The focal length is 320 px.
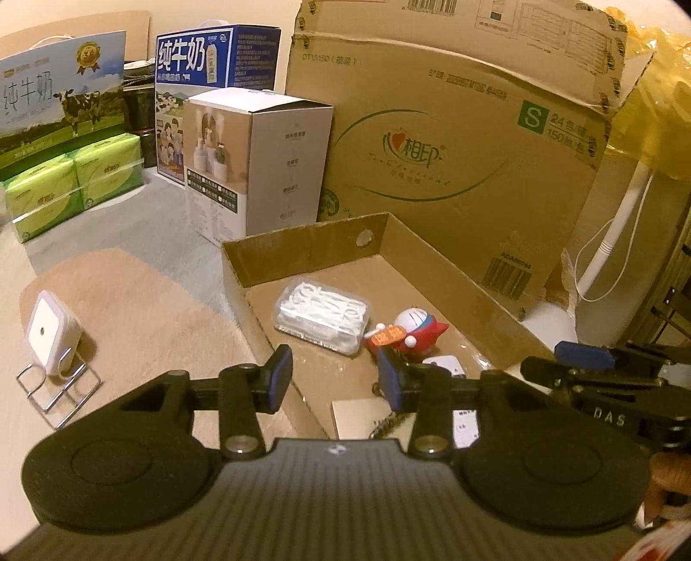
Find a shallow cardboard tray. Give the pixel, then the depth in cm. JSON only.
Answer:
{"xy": [302, 242], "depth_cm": 34.1}

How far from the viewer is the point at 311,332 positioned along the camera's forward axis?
287 millimetres

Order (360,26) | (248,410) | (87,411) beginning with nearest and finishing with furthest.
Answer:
1. (248,410)
2. (87,411)
3. (360,26)

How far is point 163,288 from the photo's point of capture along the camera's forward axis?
12.41 inches

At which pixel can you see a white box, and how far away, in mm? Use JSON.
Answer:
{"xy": [259, 160], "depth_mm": 303}

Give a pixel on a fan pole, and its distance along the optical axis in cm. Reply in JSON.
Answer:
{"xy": [609, 239], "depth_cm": 58.7}

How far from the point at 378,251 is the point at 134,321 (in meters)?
0.305

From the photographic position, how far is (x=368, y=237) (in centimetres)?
39.6

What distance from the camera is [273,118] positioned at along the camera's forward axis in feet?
0.938

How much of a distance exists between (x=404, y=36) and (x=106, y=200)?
1.664 feet

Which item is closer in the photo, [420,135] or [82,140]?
[420,135]

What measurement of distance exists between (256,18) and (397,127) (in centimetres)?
106.8

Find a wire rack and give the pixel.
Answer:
[56,389]

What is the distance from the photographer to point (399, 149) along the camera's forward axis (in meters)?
0.343

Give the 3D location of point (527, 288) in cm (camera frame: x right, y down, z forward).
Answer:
(22.9, 1.8, 33.8)

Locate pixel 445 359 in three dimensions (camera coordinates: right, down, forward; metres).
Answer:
(0.104, 0.082, 0.288)

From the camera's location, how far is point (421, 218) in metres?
0.370

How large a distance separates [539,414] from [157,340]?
0.297 meters

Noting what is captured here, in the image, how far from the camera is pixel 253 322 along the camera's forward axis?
9.22 inches

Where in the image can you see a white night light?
(50, 337)

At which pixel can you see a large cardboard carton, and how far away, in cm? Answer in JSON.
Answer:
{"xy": [454, 143], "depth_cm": 30.6}

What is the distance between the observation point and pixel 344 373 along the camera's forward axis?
0.275m

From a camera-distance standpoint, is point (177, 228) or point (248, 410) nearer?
point (248, 410)
